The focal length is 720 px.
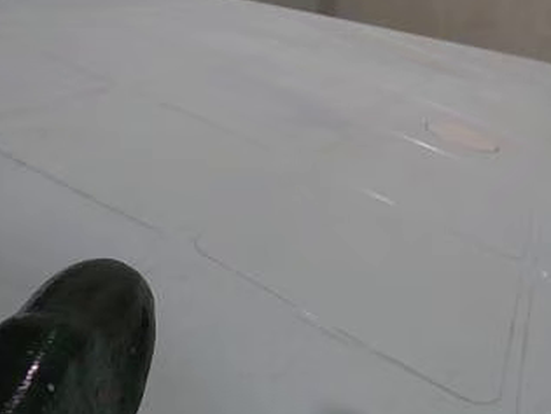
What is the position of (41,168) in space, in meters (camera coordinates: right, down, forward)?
(-0.085, -0.014, 0.267)

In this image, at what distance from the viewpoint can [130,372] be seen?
3.65 inches

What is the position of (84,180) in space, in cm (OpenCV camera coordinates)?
(-6.9, -0.9, 26.6)

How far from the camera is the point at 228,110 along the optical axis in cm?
39.0

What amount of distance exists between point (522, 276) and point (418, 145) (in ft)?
0.51

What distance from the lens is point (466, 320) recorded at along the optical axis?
0.23 meters

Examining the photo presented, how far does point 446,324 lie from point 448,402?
0.143 feet

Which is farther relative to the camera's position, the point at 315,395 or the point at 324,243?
the point at 324,243

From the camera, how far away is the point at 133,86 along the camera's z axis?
0.39m

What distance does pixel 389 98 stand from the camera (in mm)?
518

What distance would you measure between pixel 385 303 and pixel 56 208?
11.3cm

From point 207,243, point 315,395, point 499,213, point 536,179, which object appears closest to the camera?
point 315,395

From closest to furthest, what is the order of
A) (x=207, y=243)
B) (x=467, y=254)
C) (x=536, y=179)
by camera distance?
(x=207, y=243)
(x=467, y=254)
(x=536, y=179)

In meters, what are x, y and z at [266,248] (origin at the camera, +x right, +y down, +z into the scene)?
(-0.002, 0.015, 0.247)

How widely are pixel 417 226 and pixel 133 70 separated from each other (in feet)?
0.67

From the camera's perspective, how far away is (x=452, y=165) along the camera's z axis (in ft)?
1.31

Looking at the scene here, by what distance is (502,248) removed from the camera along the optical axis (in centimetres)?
29.7

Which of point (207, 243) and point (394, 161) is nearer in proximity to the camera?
point (207, 243)

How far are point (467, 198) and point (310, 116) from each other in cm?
11.5

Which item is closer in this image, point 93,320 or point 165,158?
point 93,320

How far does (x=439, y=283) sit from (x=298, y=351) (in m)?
0.08

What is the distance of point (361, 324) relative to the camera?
21.5 cm

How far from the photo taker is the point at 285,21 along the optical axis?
0.73m
